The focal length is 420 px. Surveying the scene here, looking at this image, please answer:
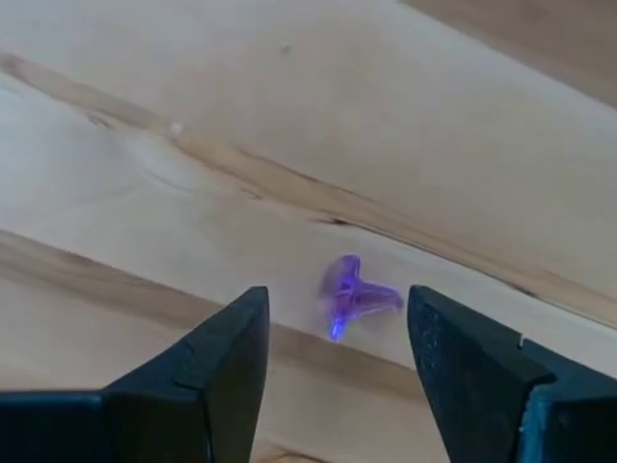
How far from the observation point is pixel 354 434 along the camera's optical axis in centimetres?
13.9

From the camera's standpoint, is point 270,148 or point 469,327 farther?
point 270,148

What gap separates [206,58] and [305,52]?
2.3 centimetres

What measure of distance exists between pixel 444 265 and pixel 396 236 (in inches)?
0.66

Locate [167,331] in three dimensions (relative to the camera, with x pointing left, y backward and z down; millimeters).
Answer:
(41, -121, 29)

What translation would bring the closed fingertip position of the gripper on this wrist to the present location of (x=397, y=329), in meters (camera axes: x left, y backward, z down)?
(-0.017, -0.015, 0.010)

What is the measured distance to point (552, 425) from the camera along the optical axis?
5.4cm

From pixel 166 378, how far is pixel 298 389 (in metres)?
0.078

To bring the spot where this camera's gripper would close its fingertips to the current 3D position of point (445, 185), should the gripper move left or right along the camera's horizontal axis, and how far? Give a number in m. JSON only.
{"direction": "right", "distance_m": 0.026}

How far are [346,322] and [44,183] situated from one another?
0.089m

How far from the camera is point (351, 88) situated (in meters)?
0.098

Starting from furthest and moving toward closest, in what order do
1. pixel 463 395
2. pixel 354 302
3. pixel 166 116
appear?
pixel 354 302 > pixel 166 116 > pixel 463 395

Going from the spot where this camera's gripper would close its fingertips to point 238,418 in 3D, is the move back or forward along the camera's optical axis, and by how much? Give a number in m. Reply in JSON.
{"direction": "back", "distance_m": 0.035}

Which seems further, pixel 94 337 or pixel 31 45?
pixel 94 337

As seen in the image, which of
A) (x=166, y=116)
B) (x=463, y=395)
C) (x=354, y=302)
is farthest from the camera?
(x=354, y=302)

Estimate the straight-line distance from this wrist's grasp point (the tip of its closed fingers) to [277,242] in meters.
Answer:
0.024

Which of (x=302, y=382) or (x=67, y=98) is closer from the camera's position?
(x=67, y=98)

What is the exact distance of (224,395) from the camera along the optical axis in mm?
66

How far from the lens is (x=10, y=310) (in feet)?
0.383

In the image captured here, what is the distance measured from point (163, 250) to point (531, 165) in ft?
0.323

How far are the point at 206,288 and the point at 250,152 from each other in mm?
41

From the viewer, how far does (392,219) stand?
111mm

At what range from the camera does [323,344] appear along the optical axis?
12.5 centimetres

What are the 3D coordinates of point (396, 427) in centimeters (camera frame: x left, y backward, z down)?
(-2.9, -13.9, 6.5)

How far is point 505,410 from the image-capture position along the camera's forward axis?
0.211 ft

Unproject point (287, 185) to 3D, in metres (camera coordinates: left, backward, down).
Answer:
(0.005, -0.106, -0.012)

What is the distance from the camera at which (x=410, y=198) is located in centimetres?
10.9
